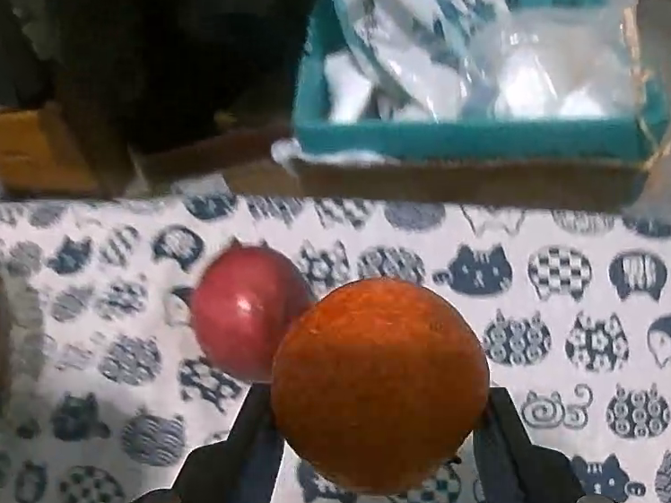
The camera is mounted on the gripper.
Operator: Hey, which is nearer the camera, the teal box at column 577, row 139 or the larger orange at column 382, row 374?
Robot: The larger orange.
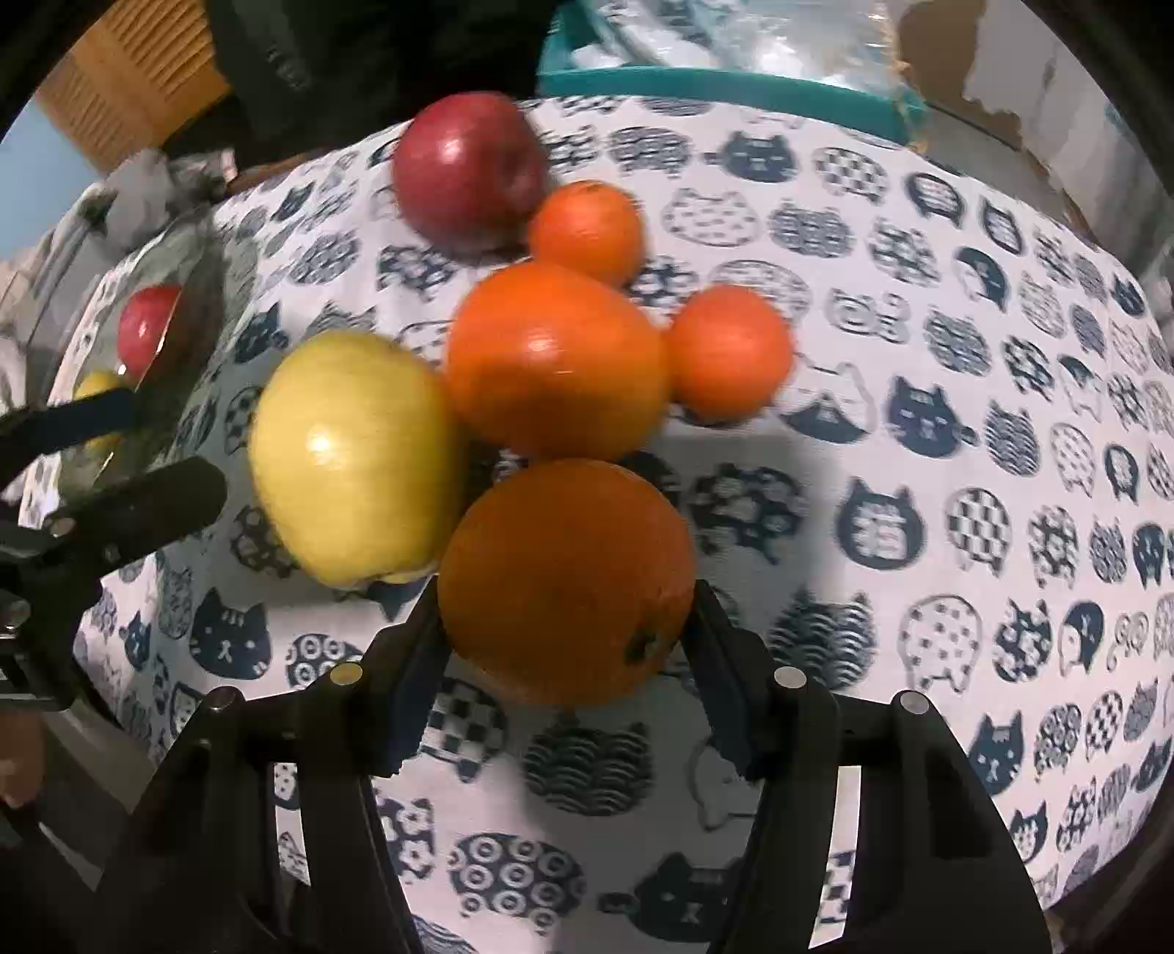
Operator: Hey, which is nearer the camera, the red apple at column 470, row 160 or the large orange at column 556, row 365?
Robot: The large orange.
